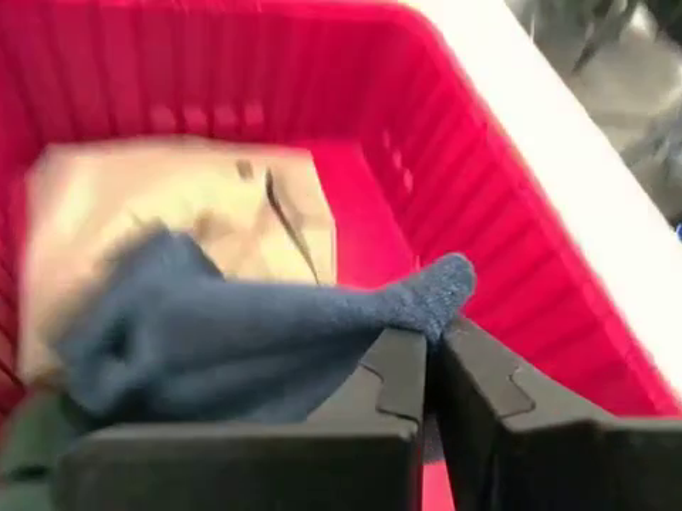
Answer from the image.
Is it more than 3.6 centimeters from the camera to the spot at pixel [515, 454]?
Yep.
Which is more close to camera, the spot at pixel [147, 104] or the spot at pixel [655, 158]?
The spot at pixel [147, 104].
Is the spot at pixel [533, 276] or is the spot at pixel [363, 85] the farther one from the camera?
The spot at pixel [363, 85].
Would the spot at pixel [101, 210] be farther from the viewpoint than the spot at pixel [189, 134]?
Nope.
